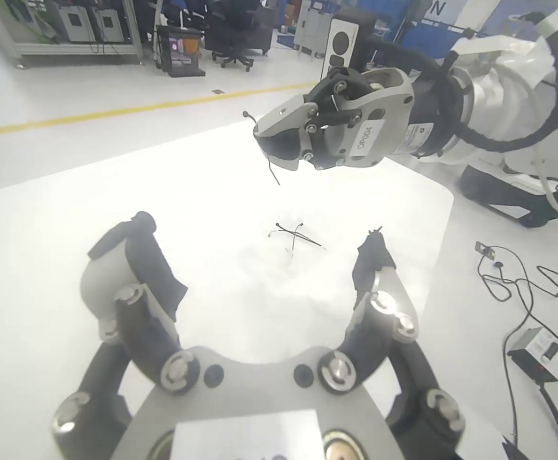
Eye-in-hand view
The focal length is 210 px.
From where this photo was taken, how far away is point (431, 36), in millimetres? Roughly is fine. Just the number. -> 4237
Range to point (188, 84), in millimetres? Roughly is fine. Just the number. -> 2405
Please report the distance between the lens and point (437, 205). [millimetres] Roughly is fine. Just the number. -> 547
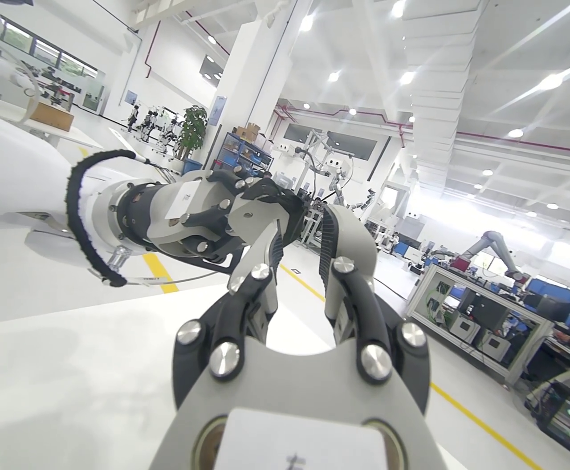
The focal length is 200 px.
From where this photo was taken, how far away is point (316, 74), in millimetres? Roughly is fine. Just the number. -> 5792
Range to point (276, 205), in millimetres? Roughly is fine. Just the number. -> 129
Please report the distance between the lens and point (528, 369). [millimetres] Roughly is fine. Just the number. -> 2214
